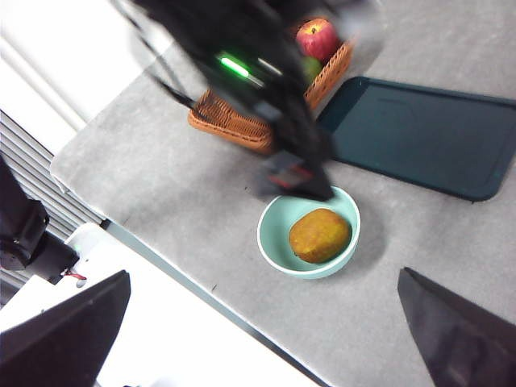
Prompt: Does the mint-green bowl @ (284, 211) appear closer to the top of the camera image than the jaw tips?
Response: Yes.

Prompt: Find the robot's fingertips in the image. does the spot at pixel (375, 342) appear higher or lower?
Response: In the image, the spot at pixel (375, 342) appears lower than the robot's fingertips.

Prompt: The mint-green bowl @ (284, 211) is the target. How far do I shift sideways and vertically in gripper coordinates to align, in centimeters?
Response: You'd move 2.5 cm to the right and 11.7 cm down.

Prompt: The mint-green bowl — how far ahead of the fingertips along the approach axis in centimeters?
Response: 31.6 cm.

